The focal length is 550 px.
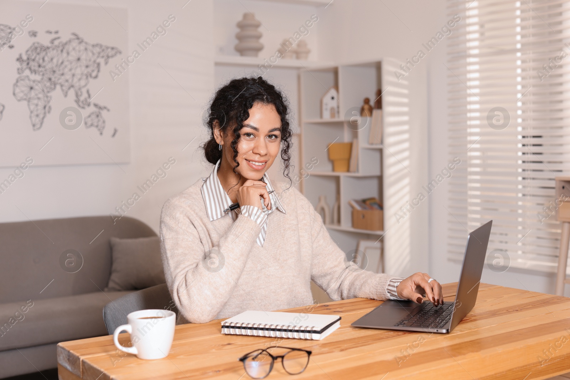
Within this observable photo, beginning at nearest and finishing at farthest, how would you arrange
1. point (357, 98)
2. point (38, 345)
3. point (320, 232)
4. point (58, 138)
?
point (320, 232), point (38, 345), point (58, 138), point (357, 98)

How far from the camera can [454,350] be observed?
3.52ft

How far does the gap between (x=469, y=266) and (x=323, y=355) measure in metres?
0.41

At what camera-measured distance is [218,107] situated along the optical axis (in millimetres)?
1693

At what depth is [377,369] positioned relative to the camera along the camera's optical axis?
98cm

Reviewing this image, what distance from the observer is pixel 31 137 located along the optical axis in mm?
3500

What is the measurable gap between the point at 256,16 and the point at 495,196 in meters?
2.39

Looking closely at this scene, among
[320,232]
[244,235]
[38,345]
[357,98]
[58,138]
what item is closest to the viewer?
[244,235]

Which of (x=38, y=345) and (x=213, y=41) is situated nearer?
(x=38, y=345)

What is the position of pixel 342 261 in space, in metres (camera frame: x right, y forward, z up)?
(0.19, 1.79, -0.23)

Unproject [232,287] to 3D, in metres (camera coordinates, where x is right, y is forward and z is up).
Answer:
(-0.13, 1.39, -0.25)

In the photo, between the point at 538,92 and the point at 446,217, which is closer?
the point at 538,92

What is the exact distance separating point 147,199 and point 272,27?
1.80 m

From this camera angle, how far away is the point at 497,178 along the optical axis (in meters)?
3.36

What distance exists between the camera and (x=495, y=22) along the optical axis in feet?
11.1

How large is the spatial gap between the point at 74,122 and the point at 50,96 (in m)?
0.22

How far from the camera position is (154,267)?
10.7 ft

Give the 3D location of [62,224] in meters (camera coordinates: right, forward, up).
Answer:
(-1.40, 3.45, -0.22)

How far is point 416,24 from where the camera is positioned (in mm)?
3910

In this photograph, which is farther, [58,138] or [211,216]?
[58,138]

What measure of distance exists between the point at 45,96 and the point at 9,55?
1.03 ft

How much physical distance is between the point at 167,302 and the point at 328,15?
12.2 feet

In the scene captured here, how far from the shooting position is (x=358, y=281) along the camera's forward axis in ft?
5.40
